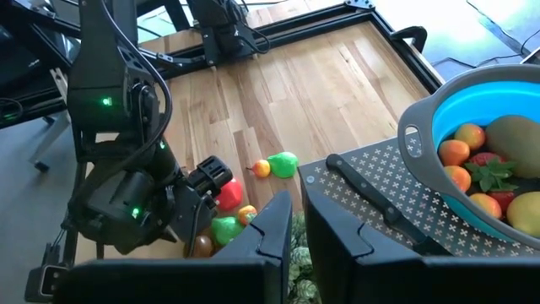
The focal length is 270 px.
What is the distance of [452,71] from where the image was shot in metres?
1.688

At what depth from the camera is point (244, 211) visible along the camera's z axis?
443mm

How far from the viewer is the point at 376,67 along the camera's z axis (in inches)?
23.96

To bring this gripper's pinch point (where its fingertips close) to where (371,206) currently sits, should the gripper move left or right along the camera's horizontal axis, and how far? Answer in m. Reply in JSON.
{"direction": "right", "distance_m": 0.098}

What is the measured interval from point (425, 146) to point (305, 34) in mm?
526

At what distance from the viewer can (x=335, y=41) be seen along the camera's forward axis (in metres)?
0.670

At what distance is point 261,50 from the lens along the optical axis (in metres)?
0.683

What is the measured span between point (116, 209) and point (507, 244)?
15.34 inches

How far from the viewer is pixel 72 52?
601 mm

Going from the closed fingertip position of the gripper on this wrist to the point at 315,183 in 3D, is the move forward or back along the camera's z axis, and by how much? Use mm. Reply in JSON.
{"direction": "forward", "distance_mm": 224}

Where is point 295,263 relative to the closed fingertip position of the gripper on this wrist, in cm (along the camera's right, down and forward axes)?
(1.1, 10.1, 18.1)

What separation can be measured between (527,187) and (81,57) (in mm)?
470

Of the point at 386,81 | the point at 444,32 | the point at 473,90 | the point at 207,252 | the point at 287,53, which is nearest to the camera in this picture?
the point at 473,90

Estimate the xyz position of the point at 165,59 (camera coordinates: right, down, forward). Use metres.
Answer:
(-0.258, -0.216, 0.637)

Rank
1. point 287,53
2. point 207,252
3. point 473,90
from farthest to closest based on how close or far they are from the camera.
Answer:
point 287,53 → point 207,252 → point 473,90

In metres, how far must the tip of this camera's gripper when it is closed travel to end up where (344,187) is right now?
0.229

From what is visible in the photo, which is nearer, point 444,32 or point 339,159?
point 339,159

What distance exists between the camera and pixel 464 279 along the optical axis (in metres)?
0.034

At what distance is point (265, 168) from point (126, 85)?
271 mm

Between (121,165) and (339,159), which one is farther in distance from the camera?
(339,159)

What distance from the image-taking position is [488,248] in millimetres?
272

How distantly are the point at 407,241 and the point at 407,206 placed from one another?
3.9 centimetres

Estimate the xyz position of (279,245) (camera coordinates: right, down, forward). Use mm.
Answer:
(1, 22, 63)

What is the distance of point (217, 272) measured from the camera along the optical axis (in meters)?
0.034

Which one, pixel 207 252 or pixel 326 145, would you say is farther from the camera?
pixel 326 145

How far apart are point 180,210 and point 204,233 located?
129 mm

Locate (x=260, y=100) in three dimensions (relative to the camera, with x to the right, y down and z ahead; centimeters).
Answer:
(-3.4, -11.3, 60.1)
